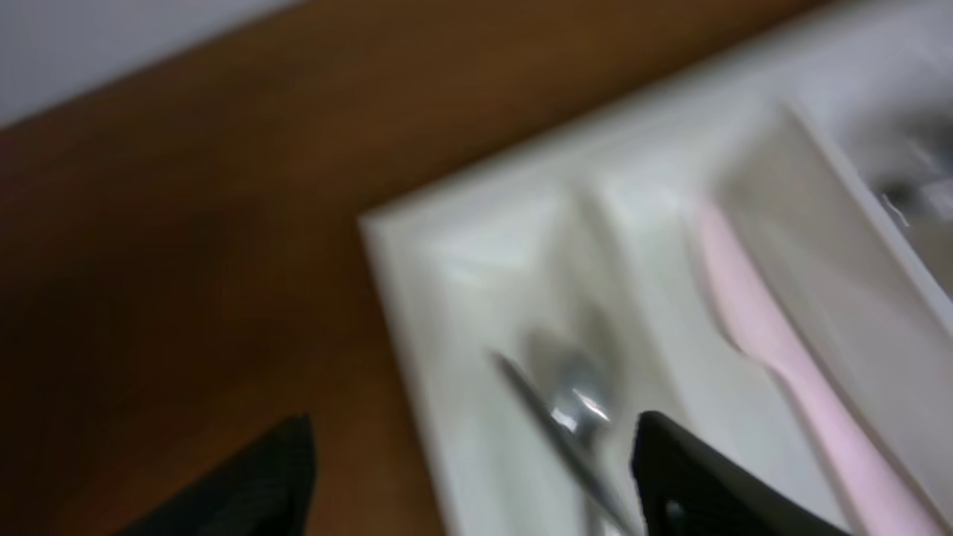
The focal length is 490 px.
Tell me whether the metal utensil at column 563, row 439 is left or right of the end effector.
right
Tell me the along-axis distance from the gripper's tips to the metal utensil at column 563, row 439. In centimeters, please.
approximately 9.4 centimeters
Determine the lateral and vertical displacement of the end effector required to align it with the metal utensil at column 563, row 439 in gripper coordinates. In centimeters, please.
right 4.0 centimeters, down 9.6 centimeters
